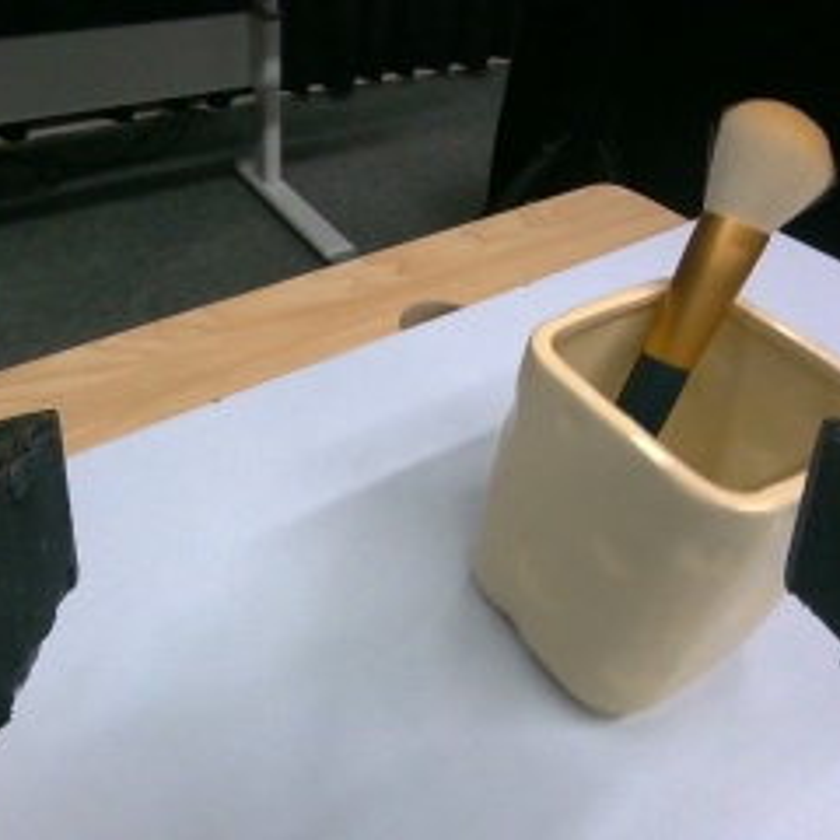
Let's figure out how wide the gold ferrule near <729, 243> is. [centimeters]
1.9 centimeters

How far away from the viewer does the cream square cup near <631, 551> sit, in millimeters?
200 millimeters

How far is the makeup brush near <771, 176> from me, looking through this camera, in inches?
8.3 inches

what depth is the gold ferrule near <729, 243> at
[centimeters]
22.2 centimeters

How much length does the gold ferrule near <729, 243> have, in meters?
0.045 meters

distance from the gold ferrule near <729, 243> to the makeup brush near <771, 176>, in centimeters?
2.0 centimeters

